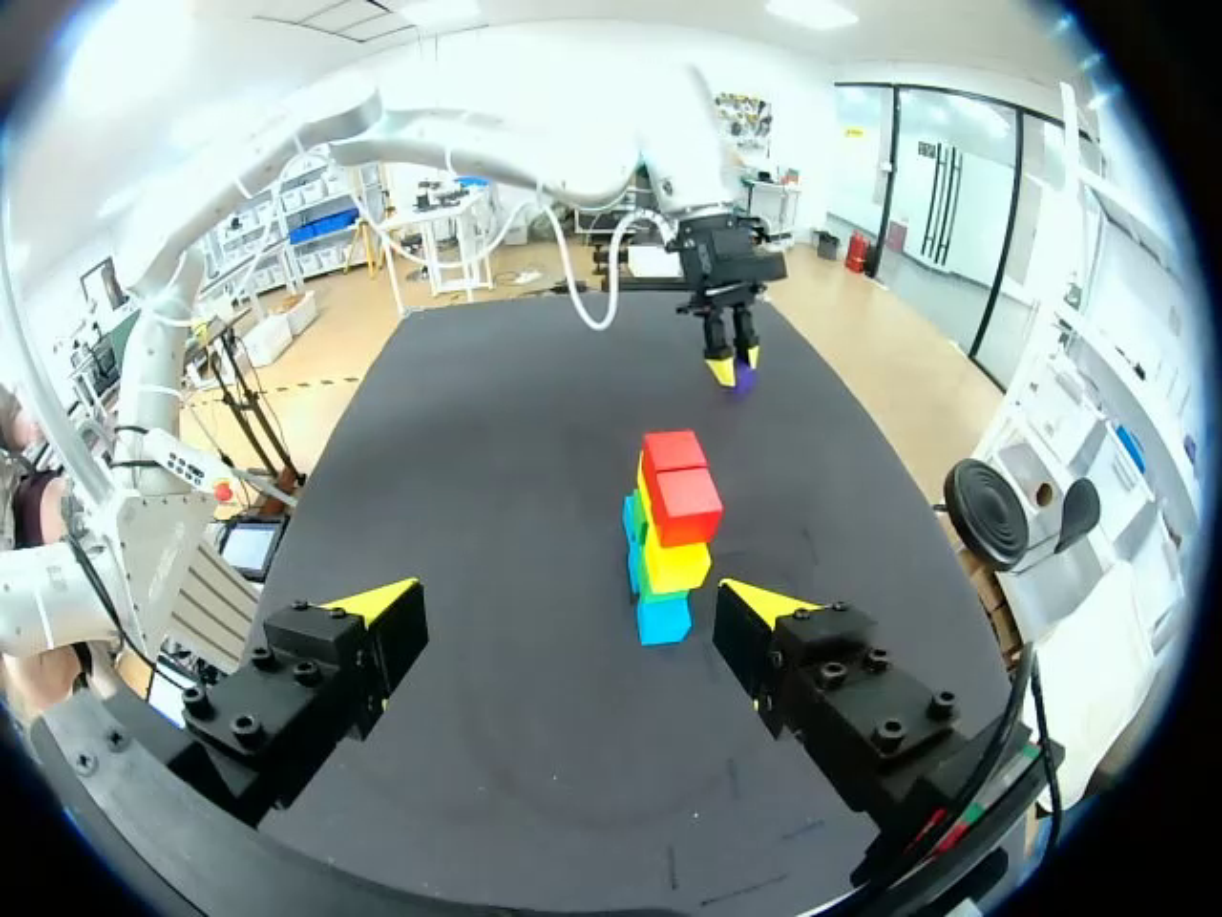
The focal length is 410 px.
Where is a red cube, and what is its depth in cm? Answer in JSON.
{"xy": [684, 497], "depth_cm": 20.3}
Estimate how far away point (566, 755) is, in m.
0.20
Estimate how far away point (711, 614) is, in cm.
26.8
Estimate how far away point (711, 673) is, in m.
0.23
